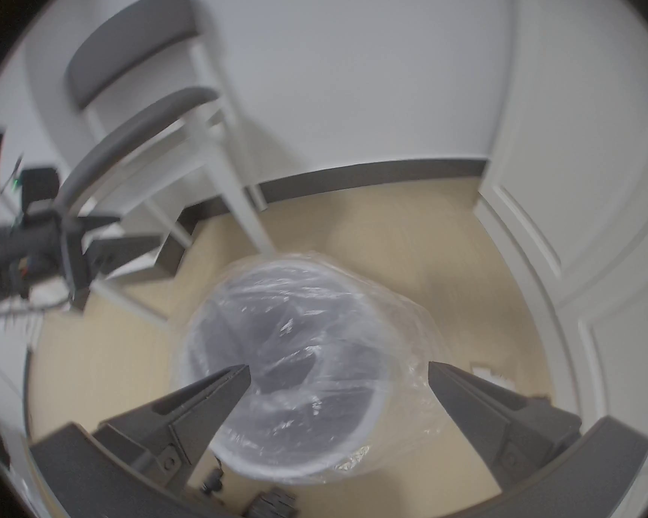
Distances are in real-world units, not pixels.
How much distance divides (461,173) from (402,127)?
0.337 meters

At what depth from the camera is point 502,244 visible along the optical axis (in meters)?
0.429

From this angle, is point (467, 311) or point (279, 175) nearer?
point (467, 311)

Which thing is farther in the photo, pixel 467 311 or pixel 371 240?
pixel 371 240

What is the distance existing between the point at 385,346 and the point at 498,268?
1.660 feet

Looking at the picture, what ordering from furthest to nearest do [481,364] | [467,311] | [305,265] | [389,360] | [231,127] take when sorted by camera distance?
[231,127]
[467,311]
[481,364]
[305,265]
[389,360]

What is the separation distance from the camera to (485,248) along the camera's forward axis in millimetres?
464

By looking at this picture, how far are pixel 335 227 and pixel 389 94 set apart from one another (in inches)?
17.22

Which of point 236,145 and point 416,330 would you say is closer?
point 416,330

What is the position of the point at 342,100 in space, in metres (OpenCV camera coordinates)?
(0.046, -0.452, 0.464)

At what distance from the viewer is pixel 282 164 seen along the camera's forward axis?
61.6 centimetres

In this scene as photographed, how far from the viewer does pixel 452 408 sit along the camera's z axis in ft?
0.196

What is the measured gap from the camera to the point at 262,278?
0.840 feet

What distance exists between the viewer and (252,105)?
1.481 feet

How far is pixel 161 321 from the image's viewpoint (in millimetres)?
496

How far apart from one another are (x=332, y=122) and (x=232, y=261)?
523 mm

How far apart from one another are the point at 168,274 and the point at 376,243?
701 mm

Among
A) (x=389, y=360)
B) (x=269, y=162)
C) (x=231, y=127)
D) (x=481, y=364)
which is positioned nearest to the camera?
(x=389, y=360)

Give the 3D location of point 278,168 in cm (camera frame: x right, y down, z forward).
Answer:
(-15.7, -30.9, 62.4)

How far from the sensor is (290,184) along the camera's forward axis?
26.44 inches

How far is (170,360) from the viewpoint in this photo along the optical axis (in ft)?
1.366

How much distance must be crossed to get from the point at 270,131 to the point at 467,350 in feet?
2.543

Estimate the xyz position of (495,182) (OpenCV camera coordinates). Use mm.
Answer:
(466, -219, 400)
